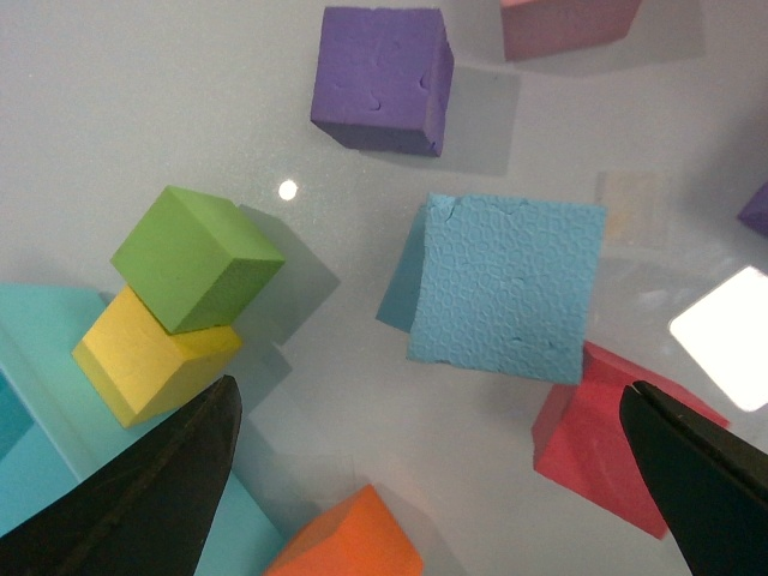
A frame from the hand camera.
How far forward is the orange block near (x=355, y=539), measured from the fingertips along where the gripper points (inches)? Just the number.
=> 3.0
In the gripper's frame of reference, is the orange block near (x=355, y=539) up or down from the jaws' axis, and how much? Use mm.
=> down by 167
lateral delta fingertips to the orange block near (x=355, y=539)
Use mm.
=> left by 23
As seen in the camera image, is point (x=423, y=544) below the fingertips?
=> yes
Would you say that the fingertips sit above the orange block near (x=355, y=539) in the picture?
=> yes
